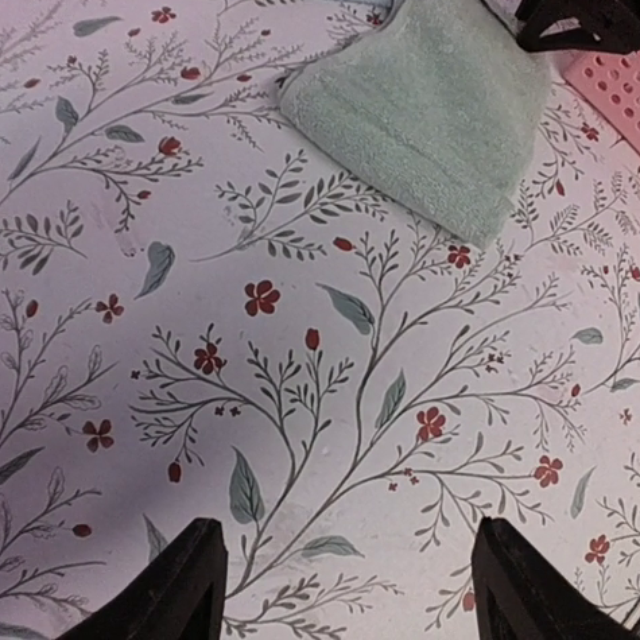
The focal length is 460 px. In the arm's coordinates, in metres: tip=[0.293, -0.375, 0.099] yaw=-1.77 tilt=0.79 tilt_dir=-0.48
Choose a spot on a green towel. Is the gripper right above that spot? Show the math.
Green towel: at (429, 107)
Where the gripper would land: (289, 500)
Gap right in the picture ≈ 0.068 m
Gap up in the picture ≈ 0.207 m
Picture right, in the arm's axes = (cos(yaw), sin(yaw)) = (cos(-1.77), sin(-1.77)) = (-0.198, -0.980)
Picture up, in the arm's axes = (-sin(yaw), cos(yaw)) = (0.980, -0.198)
Move = gap right × picture right + gap up × picture up = 0.068 × (-0.198, -0.980) + 0.207 × (0.980, -0.198) = (0.189, -0.108) m
New position = tip + move = (0.293, -0.375) + (0.189, -0.108) = (0.482, -0.483) m
Length of the move = √(0.189² + (-0.108)²) = 0.218 m
Lined up (within 0.02 m)? 0.218 ≥ 0.02, so no
